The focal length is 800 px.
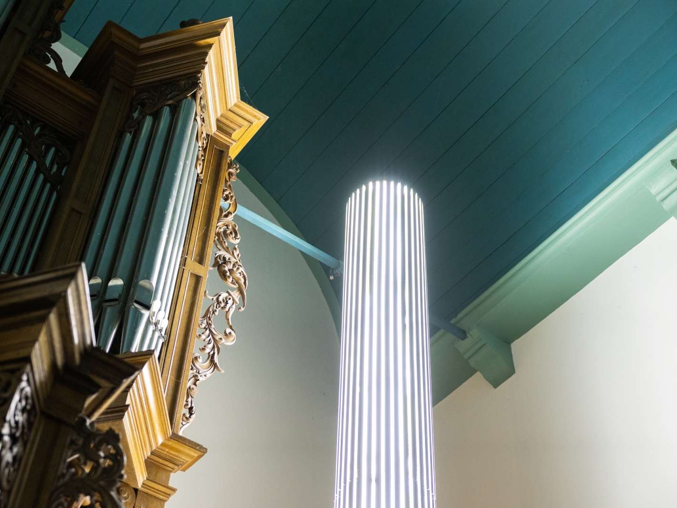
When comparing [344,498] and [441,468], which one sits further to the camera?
[441,468]

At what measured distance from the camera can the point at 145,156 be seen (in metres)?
3.71

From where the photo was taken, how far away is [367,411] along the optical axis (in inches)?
133

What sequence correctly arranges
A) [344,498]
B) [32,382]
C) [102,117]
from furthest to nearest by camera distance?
1. [102,117]
2. [344,498]
3. [32,382]

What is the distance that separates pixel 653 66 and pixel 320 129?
218 cm

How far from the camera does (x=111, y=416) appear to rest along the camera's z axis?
2.49 meters

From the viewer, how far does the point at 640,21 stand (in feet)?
15.3

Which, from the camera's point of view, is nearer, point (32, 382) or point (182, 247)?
point (32, 382)

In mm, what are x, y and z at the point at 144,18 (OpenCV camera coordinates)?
(-1282, -1554, 5248)

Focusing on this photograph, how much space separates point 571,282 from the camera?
5.26 meters

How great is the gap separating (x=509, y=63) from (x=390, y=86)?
0.78 metres

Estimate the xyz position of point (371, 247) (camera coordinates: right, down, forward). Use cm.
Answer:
(17, -3, 403)

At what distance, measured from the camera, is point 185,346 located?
11.1 ft

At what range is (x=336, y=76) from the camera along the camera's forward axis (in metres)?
5.33

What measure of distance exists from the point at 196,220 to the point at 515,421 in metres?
2.54

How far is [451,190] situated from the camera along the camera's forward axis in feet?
17.8

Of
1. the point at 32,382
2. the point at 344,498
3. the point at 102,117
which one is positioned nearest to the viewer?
the point at 32,382

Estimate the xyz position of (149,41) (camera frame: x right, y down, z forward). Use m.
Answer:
(-0.99, -1.11, 4.18)

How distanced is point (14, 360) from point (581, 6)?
4170mm

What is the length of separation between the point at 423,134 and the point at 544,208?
3.08 feet

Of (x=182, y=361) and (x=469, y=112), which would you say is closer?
(x=182, y=361)

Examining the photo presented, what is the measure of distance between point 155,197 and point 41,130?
0.74 metres

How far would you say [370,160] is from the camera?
5.54m
